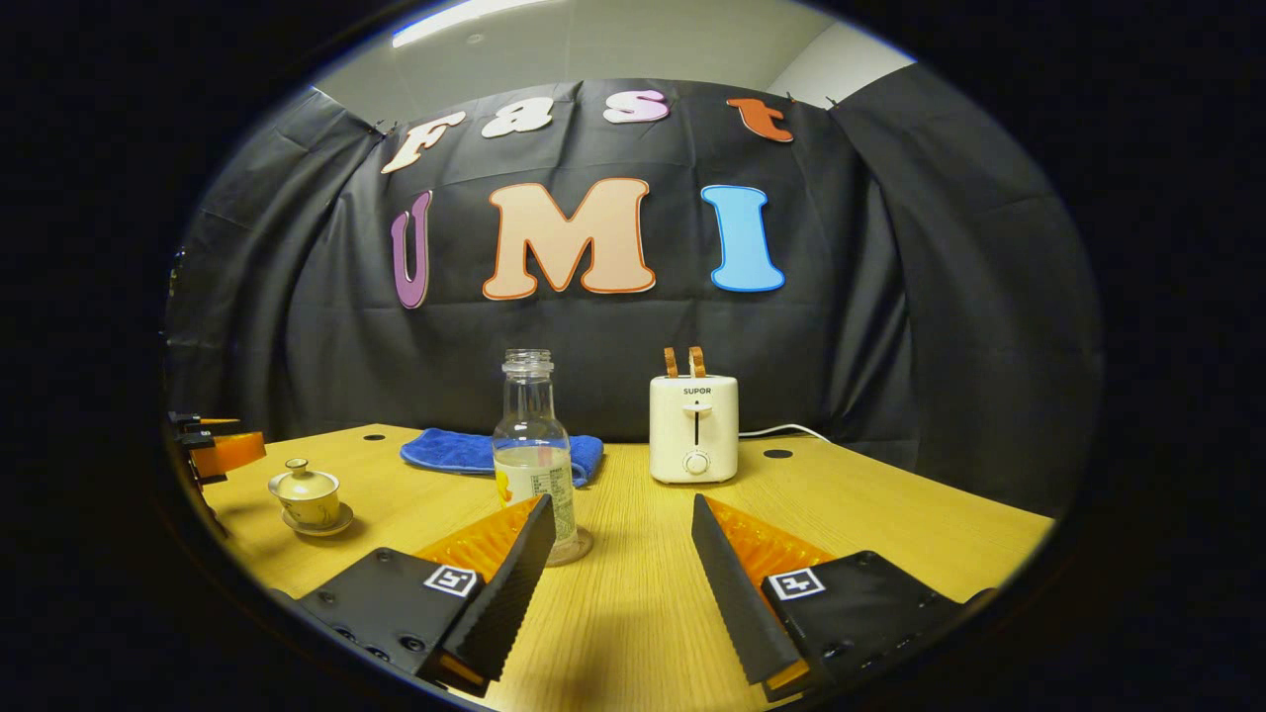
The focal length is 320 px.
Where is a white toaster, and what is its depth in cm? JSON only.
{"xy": [692, 401], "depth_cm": 37.5}
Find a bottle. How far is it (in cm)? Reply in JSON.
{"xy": [529, 436], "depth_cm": 19.5}
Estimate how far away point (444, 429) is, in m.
0.66
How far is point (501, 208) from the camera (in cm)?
60.1
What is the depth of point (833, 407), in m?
0.57
